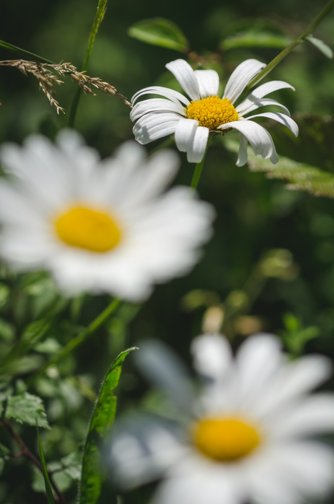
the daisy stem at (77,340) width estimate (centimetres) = 0.2
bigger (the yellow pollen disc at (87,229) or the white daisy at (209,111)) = white daisy
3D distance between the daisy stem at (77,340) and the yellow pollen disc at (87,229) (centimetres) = 3.1
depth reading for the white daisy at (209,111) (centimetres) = 18.3
